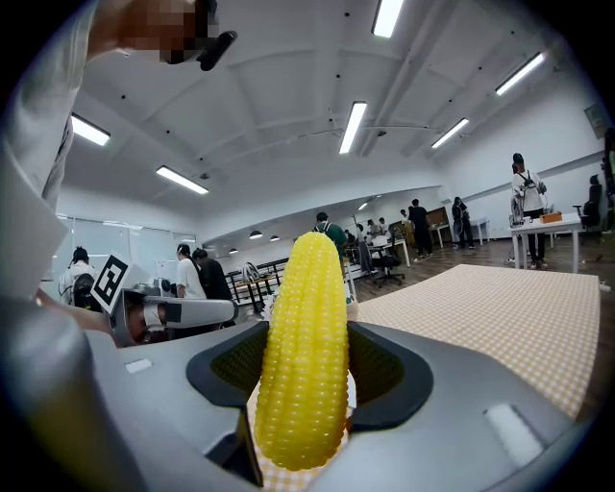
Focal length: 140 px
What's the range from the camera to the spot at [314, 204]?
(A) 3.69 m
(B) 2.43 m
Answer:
A
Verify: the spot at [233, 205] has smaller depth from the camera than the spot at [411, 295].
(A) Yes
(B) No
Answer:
B
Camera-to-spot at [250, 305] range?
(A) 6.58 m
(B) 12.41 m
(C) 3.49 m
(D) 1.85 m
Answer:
C
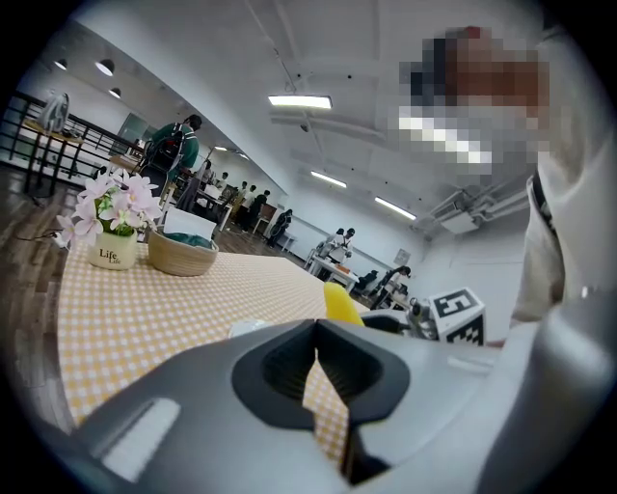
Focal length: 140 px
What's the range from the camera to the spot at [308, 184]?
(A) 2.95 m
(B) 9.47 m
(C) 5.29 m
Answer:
C
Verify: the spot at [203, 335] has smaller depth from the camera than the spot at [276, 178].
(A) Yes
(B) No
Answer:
A
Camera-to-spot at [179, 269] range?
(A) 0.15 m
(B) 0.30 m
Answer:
B
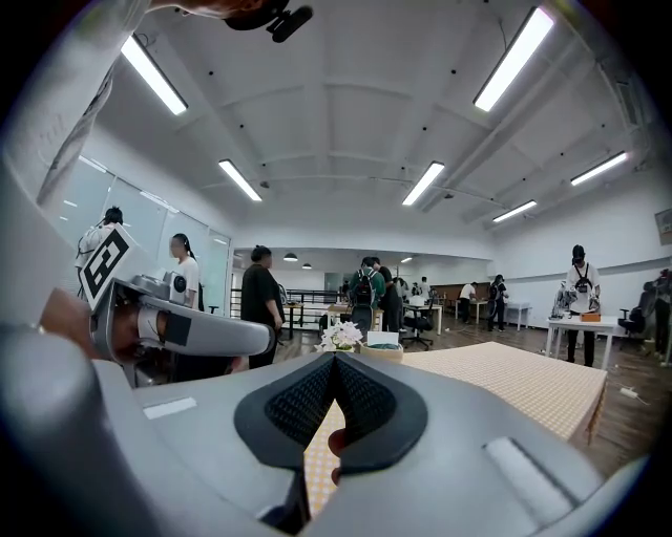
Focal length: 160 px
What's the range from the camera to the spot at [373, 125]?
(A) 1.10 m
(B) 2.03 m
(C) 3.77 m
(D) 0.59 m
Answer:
B
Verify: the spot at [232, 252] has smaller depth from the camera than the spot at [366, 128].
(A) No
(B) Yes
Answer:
A
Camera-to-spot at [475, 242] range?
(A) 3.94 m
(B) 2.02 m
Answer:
A
